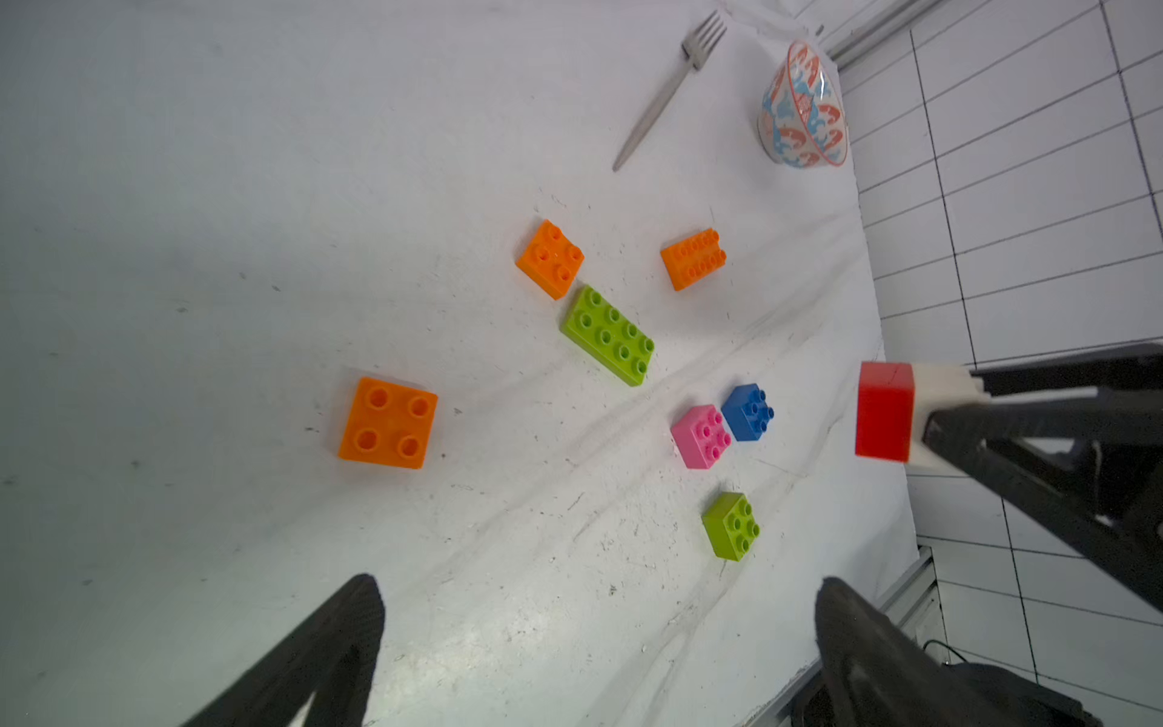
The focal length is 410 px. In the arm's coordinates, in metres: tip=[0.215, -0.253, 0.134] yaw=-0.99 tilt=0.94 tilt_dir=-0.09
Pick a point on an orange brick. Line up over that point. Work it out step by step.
Orange brick: at (389, 422)
Where the gripper would land: (431, 532)
Gap right in the picture ≈ -0.024 m
Gap up in the picture ≈ 0.043 m
Picture right, in the arm's axes = (cos(yaw), sin(yaw)) = (cos(-0.99), sin(-0.99)) = (0.549, -0.836)
Picture up, in the arm's axes = (-sin(yaw), cos(yaw)) = (0.836, 0.549)
Move = gap right * picture right + gap up * picture up = -0.024 * (0.549, -0.836) + 0.043 * (0.836, 0.549) = (0.023, 0.044) m
Target = tip + move = (0.215, -0.253) + (0.023, 0.044) = (0.238, -0.209) m
Length of the move = sqrt(0.023^2 + 0.044^2) = 0.050 m
Lined up to begin with (within 0.02 m)? 0.050 >= 0.02, so no
